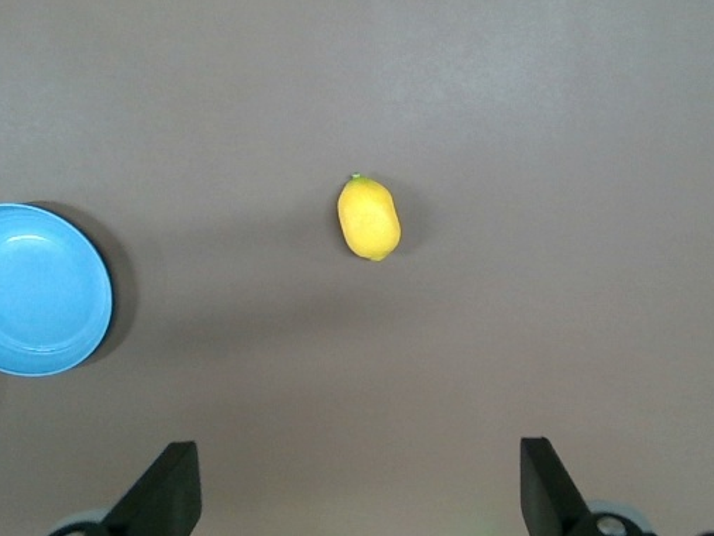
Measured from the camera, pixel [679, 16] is 20.8 inches away.
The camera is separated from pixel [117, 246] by 24.9 inches.
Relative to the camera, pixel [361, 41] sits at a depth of 22.0 inches.
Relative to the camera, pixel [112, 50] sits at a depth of 22.9 inches.
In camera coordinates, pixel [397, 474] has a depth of 26.8 inches.
